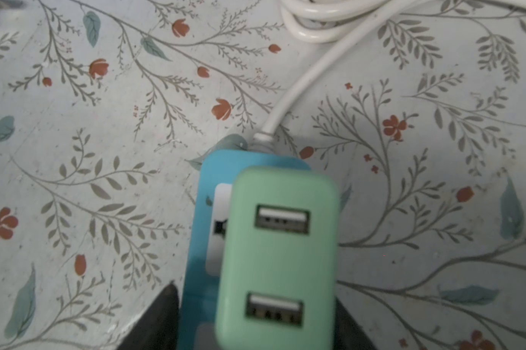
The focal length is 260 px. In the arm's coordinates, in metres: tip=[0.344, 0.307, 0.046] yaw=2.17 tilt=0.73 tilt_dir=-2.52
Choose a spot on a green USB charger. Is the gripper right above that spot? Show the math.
Green USB charger: at (274, 322)
Spot straight below the gripper: (244, 298)
Error right in the image ≈ 0.008 m
Error up in the image ≈ 0.006 m, after correcting for the viewing angle (in raw pixels, the point is below the landing spot)
Image right, in the arm's axes = (cos(yaw), sin(yaw)) = (cos(2.17), sin(2.17)) = (-0.564, 0.826)
Image up, in the arm's axes = (-sin(yaw), cos(yaw)) = (-0.826, -0.564)
Move = error right × image right + error up × image up = 0.008 × (-0.564, 0.826) + 0.006 × (-0.826, -0.564) = (-0.009, 0.003) m
Target = tip + move = (0.344, 0.307) + (-0.009, 0.003) = (0.335, 0.310) m
Length of the move = √((-0.009)² + 0.003²) = 0.009 m
Lined up (within 0.02 m)? 0.009 < 0.02, so yes
